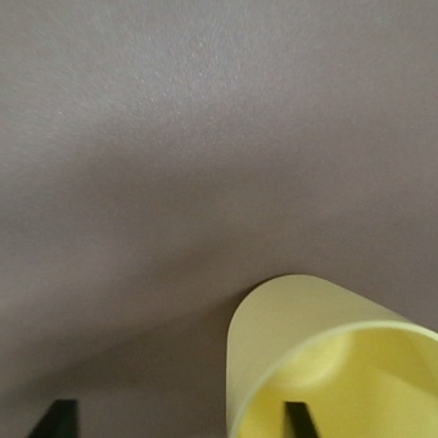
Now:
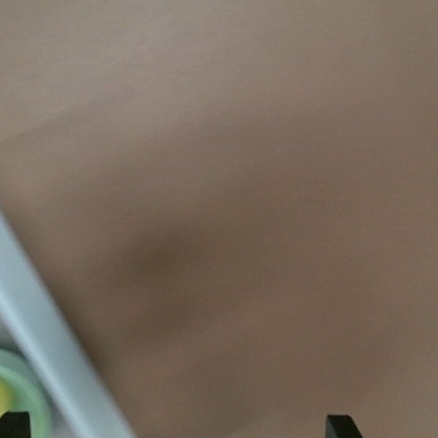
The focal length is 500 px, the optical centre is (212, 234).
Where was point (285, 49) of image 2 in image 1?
[403, 222]
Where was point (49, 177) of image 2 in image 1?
out of view
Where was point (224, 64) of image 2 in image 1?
[287, 245]
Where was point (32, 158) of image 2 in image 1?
out of view
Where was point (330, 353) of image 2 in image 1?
out of view
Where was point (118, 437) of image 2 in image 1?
out of view
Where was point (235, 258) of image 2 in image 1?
out of view
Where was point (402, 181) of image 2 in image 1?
out of view
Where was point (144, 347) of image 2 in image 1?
out of view
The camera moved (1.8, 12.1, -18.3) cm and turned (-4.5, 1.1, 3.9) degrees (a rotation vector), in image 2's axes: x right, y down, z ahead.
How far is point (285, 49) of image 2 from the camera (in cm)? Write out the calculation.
Match in image 1: (403, 222)
Lens distortion: small
With the camera's turn undone = (403, 222) rotated by (4.5, -1.1, -3.9) degrees = (391, 170)
Parallax in y = 170 - 49 = 121 px
Pixels from centre = 170 - 234 = -64 px
Depth = (focal length · move down - pixels from centre · move ahead) / parallax = (500 · 12.1 - (-64) · (-18.3)) / 121 = (6050 - 1171.2) / 121 = 4878.8 / 121 = 40.3 cm
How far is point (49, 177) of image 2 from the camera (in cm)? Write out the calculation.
Match in image 1: out of view, so can't triangulate
Estimated depth ≈ 40.1 cm
